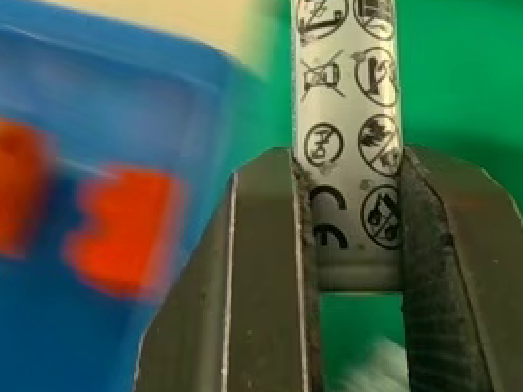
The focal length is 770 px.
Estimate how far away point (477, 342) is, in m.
0.06
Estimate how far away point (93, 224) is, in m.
0.19
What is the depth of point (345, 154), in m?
0.09
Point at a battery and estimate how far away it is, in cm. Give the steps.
Pixel: (341, 98)
Edge pixels: (294, 106), (400, 103)
Size in the image = sqrt((400 - 294)^2 + (106 - 103)^2) = 106 px
Actual size ≈ 1.3 cm
Depth = focal length * actual size / size in the image = 770 * 1.3 / 106 = 9.4 cm
